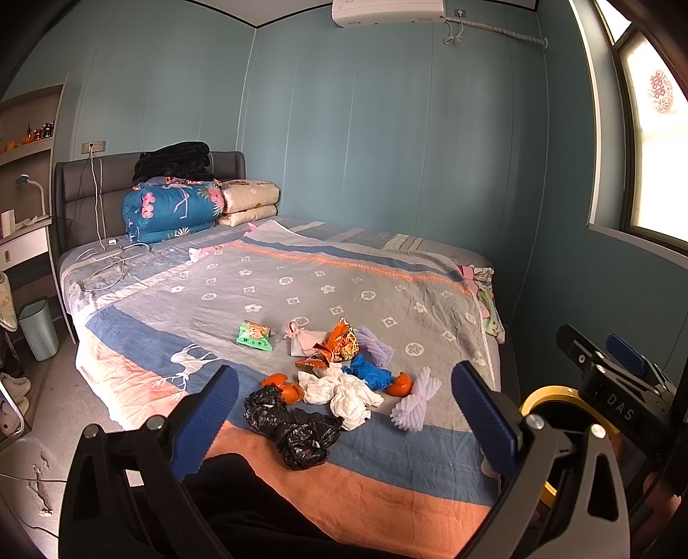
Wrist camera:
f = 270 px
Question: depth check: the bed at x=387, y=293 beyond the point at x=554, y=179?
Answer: No.

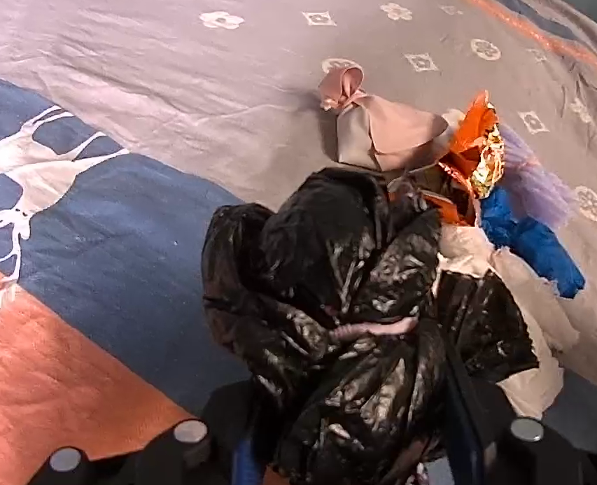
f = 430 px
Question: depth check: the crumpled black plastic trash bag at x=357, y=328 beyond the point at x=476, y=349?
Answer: No.

